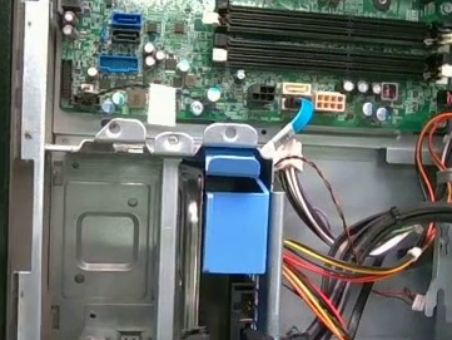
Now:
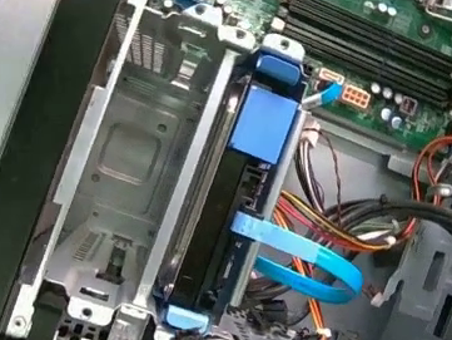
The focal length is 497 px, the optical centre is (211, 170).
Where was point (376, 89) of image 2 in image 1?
[349, 86]
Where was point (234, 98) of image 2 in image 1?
[193, 205]
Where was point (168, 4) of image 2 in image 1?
[92, 72]
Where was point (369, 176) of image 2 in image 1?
[369, 174]
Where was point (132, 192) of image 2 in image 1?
[123, 279]
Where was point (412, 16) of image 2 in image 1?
out of view
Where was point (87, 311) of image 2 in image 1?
out of view
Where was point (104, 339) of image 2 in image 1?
out of view
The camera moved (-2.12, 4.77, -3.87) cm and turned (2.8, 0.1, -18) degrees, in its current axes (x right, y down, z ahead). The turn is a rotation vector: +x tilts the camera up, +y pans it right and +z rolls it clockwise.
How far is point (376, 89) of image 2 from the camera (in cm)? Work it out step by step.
Match in image 1: (349, 86)
Lens distortion: small
With the camera's turn undone = (349, 86) rotated by (-2.8, -0.1, 18) degrees = (363, 157)
Disparity in y = 157 - 89 = 68 px
Pixels from centre = 157 - 170 = -13 px
Depth = (focal length * move down - pixels from centre * move ahead) / disparity = (497 * 4.77 - (-13) * (-3.87)) / 68 = (2370.69 - 50.31) / 68 = 2320.38 / 68 = 34.1 cm
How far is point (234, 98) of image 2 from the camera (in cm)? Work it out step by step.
Match in image 1: (193, 205)
Lens distortion: small
With the camera's turn undone = (193, 205) rotated by (-2.8, -0.1, 18) degrees = (178, 222)
Disparity in y = 222 - 98 = 124 px
Pixels from centre = 222 - 170 = 52 px
Depth = (focal length * move down - pixels from centre * move ahead) / disparity = (497 * 4.77 - 52 * (-3.87)) / 124 = (2370.69 - (-201.24)) / 124 = 2571.93 / 124 = 20.7 cm
